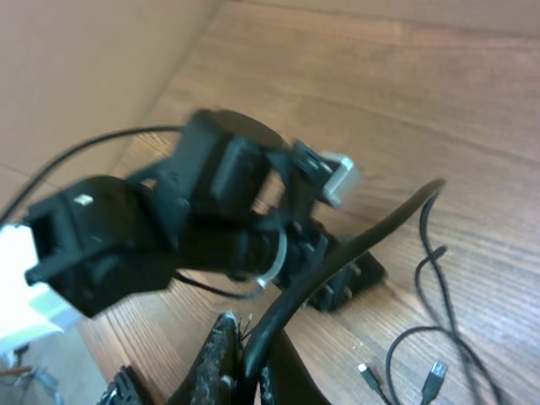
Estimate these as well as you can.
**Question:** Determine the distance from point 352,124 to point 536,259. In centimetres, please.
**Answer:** Looks like 30.4 centimeters.

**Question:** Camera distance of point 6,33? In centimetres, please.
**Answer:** I'd estimate 65.6 centimeters.

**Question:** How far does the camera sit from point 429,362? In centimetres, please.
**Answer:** Roughly 41.5 centimeters.

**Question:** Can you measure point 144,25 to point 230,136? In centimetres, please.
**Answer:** Somewhere around 73.4 centimeters.

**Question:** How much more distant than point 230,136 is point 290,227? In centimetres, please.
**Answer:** Point 290,227 sits 7.9 centimeters further back.

